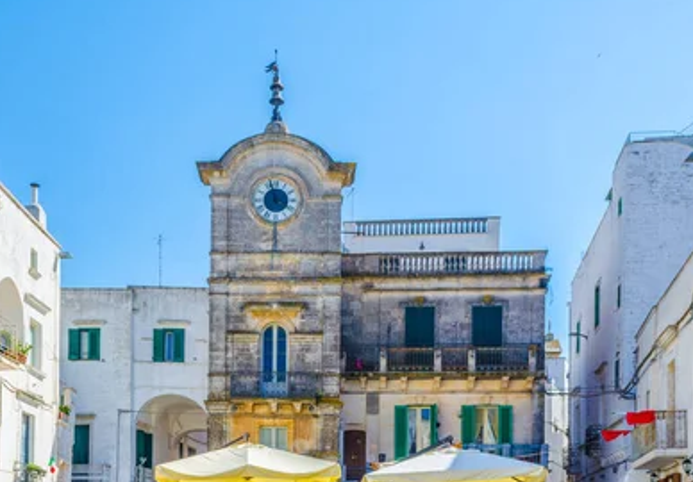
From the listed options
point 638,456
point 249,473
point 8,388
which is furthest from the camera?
point 638,456

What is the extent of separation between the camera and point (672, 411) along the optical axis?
2662 centimetres

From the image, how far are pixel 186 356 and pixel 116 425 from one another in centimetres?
298

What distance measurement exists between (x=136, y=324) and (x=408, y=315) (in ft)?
27.3

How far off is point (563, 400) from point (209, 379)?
87.2 feet

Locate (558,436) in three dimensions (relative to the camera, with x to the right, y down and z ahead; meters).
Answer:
(9.85, 9.10, 61.49)

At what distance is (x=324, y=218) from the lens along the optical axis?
39.8m

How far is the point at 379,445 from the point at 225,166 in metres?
9.62

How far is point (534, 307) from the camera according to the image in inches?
1584

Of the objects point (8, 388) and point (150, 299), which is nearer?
point (8, 388)

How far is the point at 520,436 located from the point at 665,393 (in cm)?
1020

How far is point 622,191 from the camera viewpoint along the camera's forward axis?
39.6m

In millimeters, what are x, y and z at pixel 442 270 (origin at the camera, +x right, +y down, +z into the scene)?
(2923, 905, 40522)

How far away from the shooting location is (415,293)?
40531 millimetres

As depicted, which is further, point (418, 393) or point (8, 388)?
point (418, 393)

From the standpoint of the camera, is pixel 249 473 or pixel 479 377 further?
pixel 479 377

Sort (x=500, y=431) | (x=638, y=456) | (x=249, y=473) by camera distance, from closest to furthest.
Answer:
(x=249, y=473), (x=638, y=456), (x=500, y=431)

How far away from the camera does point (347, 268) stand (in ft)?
133

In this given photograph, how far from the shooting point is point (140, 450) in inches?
1580

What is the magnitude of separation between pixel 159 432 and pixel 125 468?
305 centimetres

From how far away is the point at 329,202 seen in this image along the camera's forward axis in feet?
131

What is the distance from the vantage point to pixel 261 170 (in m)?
40.0

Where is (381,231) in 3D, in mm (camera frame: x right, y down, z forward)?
(1217, -341, 46329)
